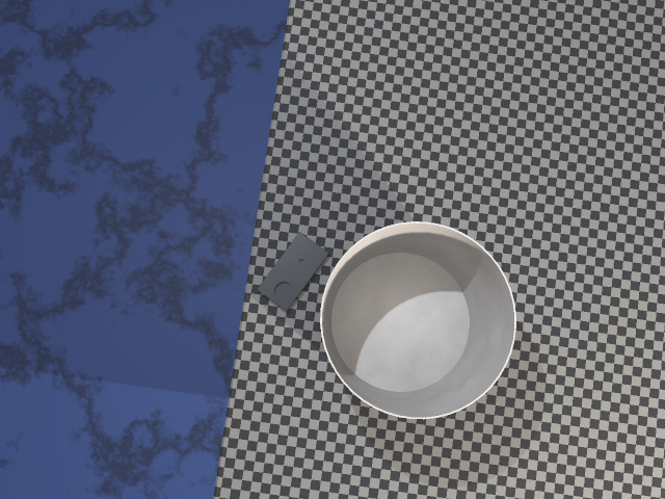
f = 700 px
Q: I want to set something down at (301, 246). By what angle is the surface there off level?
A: Around 0 deg
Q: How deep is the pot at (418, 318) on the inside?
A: Around 12.3 centimeters
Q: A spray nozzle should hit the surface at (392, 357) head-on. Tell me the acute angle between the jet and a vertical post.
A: Around 0 deg
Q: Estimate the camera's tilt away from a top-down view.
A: Around 7 deg
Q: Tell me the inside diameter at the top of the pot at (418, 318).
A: Around 15.6 centimeters
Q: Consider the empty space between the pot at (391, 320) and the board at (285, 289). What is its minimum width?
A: Around 2.5 centimeters
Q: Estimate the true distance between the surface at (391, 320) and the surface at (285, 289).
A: Around 10.9 centimeters
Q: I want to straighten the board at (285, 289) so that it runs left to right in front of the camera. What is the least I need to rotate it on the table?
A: Around 54 deg
